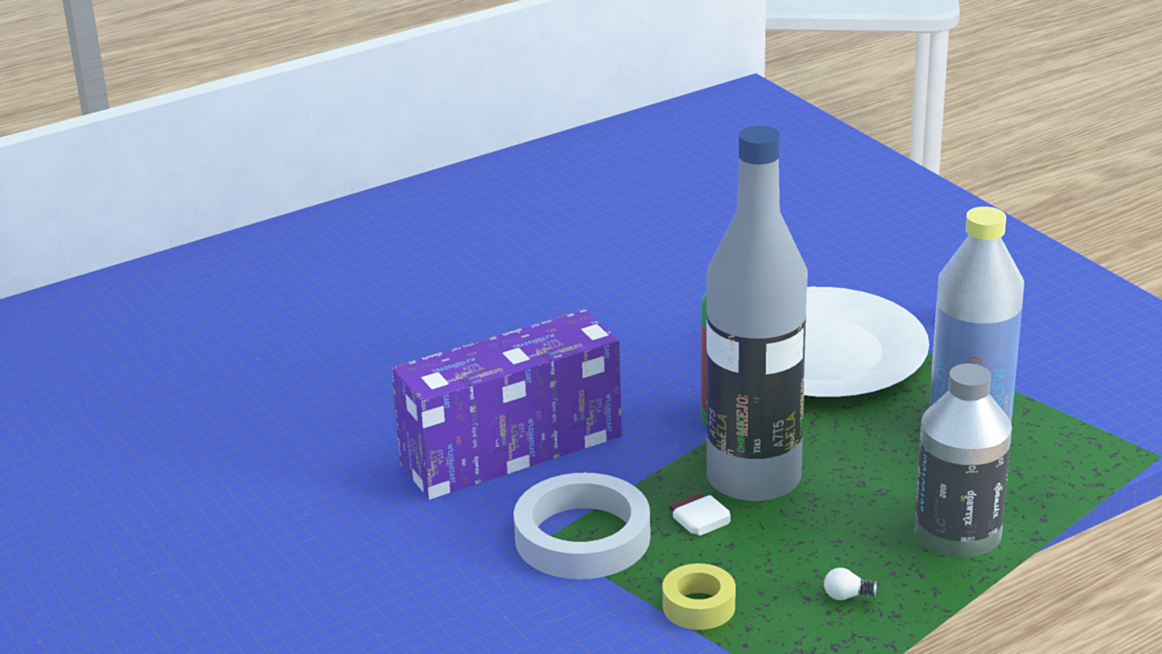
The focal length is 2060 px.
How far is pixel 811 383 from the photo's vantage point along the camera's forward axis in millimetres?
1746

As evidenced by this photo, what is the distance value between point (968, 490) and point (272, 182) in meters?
0.831

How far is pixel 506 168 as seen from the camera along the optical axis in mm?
2135

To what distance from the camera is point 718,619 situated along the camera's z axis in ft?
4.878

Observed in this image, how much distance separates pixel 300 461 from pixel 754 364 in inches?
15.49

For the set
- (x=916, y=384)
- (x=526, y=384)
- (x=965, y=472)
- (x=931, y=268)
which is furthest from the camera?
(x=931, y=268)

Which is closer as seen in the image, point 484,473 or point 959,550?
point 959,550

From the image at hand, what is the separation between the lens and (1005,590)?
2.682 m

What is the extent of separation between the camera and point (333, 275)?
1951 mm

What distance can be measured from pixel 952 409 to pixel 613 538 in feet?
0.883

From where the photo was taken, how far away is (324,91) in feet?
6.648

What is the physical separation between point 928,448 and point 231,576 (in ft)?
1.746

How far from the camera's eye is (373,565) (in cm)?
156.4

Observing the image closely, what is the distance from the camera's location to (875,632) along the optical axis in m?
1.479

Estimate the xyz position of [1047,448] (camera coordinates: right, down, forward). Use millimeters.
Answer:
(379, 99, 1670)

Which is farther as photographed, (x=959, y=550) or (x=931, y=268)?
(x=931, y=268)

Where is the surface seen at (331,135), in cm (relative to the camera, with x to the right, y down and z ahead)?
(-24.9, -19.1, 205.3)
